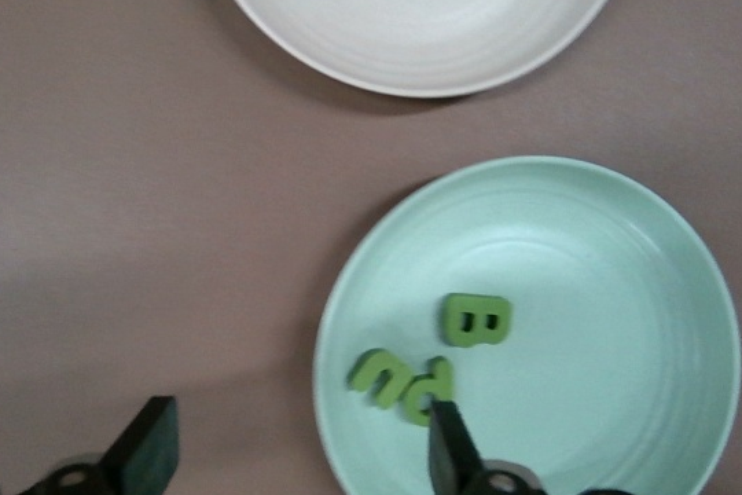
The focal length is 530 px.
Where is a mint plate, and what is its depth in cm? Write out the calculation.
Pixel: (662, 241)
Opposite edges: (314, 369), (737, 325)
Size in the image = √((737 - 314)² + (369 - 325)²) = 425 px
Actual size ≈ 19.5 cm
Distance from the camera = focal length × actual size / size in the image = 530 × 19.5 / 425 = 24.3 cm
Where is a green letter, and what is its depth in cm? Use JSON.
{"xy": [377, 376], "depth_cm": 25.1}
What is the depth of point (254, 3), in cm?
23.0
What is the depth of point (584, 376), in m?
0.263
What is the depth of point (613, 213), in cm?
24.8
